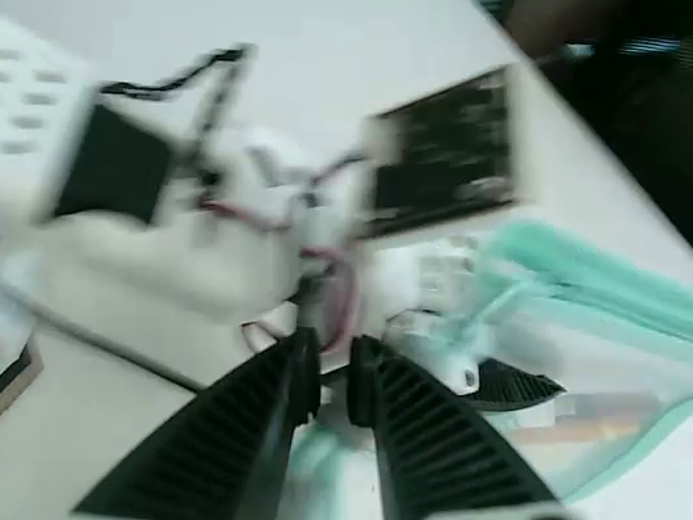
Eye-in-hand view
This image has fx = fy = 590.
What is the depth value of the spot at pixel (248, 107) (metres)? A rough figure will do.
Approx. 0.42 m.
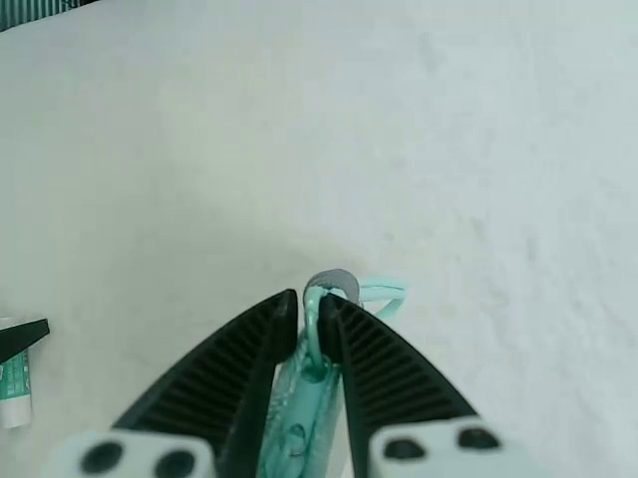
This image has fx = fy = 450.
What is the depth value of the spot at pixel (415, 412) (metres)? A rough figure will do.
Approx. 0.09 m.
